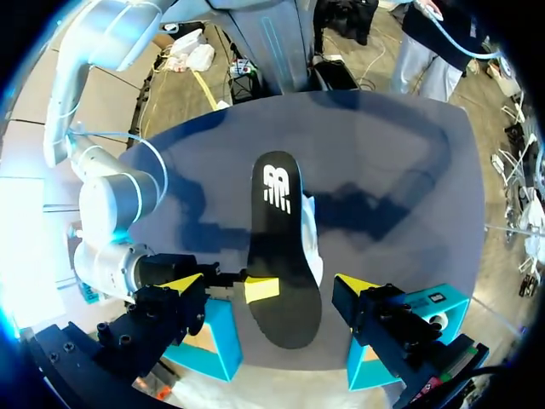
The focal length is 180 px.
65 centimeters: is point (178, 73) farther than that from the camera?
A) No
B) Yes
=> B)
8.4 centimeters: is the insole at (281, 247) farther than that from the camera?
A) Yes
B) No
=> A)
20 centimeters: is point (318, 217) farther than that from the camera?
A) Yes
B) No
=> A)
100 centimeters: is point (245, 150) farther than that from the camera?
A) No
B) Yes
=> A)
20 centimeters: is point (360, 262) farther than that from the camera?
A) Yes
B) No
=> A)
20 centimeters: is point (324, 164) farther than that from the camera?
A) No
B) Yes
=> B)
